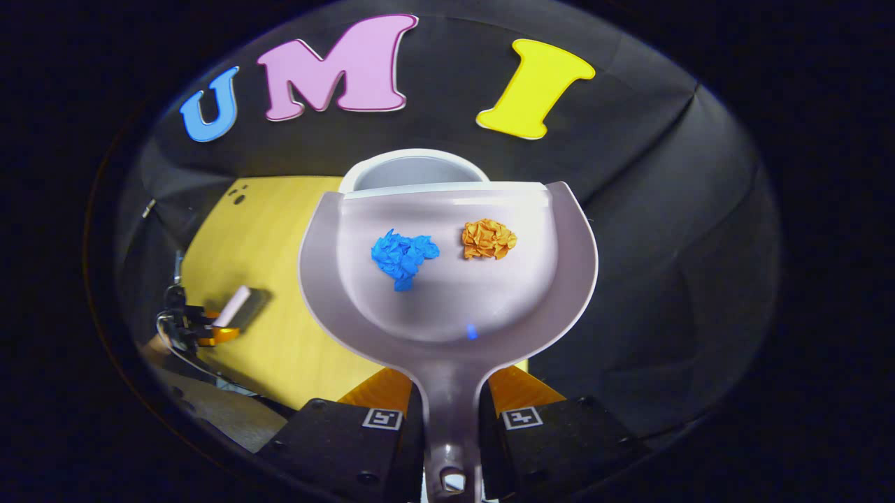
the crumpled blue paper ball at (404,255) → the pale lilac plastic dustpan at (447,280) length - 4.0cm
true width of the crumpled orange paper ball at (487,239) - 4.4cm
